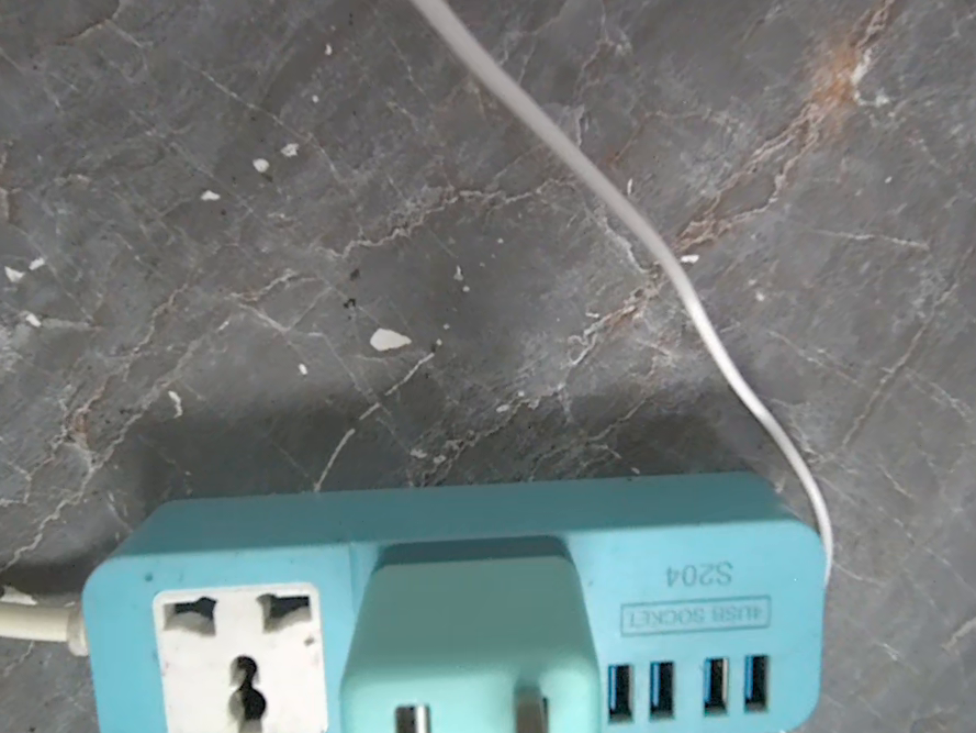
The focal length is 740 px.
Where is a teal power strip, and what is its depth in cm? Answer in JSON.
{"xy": [233, 598], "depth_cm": 15.5}
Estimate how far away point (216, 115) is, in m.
0.166
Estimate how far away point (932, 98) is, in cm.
17.9
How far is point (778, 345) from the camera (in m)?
0.186
